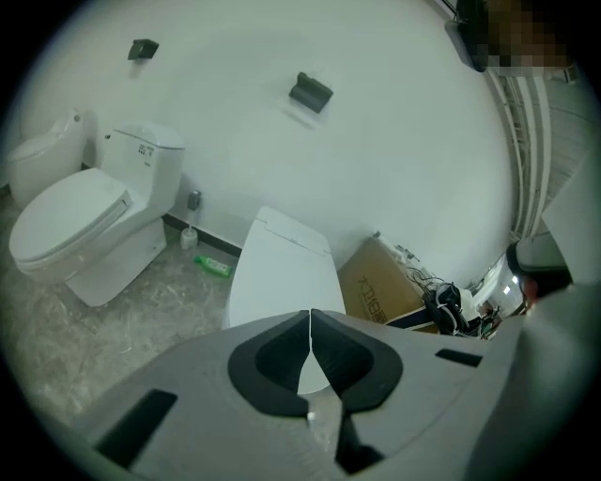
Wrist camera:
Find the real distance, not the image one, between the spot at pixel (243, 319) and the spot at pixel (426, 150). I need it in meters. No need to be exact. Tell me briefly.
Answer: approx 1.21 m
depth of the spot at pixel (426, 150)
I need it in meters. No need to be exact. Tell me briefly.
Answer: Around 0.64 m.
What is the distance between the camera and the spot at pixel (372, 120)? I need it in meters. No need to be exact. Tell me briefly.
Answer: Around 0.56 m.
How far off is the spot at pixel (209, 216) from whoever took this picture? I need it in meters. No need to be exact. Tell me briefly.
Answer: It's 0.78 m away.
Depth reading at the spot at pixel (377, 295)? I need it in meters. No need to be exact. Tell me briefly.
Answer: The camera is 0.71 m from the spot at pixel (377, 295).
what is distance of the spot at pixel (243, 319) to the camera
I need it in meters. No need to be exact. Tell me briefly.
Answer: I'd estimate 0.26 m.
